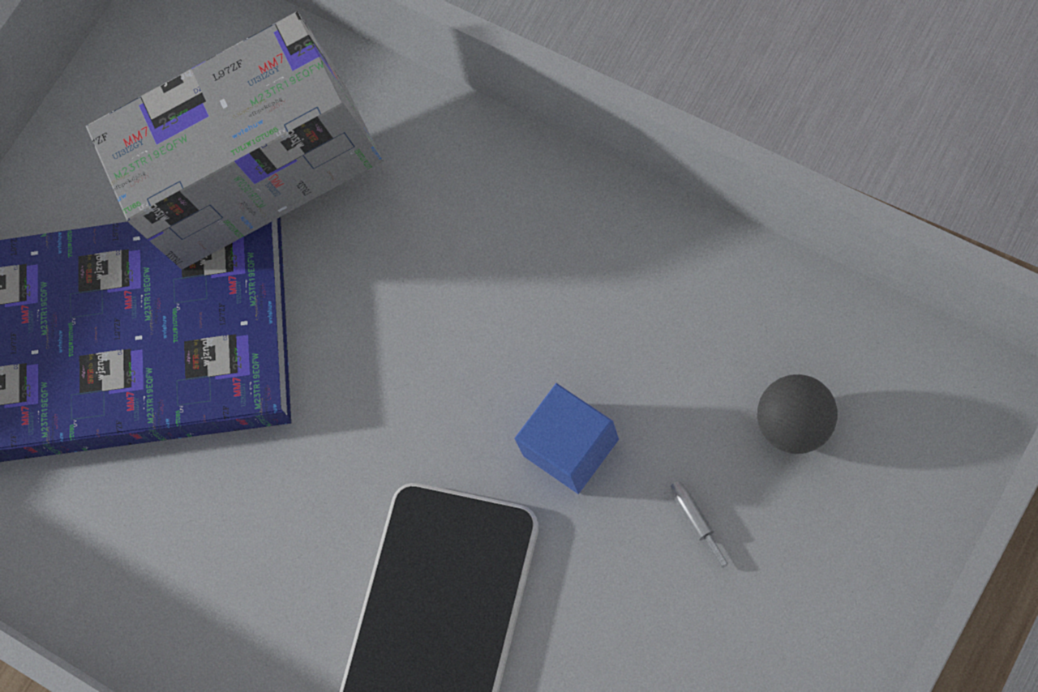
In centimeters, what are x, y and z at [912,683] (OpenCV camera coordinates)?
(17.5, 15.0, 82.0)

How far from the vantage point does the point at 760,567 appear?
0.919 m

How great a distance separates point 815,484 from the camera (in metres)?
0.929

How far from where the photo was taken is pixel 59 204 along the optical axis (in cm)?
104.3

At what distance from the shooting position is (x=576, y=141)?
1.010 m

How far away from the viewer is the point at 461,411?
3.177 feet

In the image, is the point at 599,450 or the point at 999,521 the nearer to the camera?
the point at 999,521

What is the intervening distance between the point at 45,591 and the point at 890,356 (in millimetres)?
456

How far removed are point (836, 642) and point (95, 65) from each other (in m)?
0.532

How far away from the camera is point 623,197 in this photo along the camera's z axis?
995 mm

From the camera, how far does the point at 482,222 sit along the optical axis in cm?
100.2

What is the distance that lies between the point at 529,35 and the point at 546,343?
3.320 feet

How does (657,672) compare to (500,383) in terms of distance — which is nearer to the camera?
(657,672)

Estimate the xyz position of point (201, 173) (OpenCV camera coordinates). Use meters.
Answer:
(-0.159, -0.086, 0.923)

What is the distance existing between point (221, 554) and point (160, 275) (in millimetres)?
155

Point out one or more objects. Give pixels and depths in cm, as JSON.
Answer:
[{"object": "ball", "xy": [797, 414], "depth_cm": 90.2}]

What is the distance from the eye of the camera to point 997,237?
1.788m
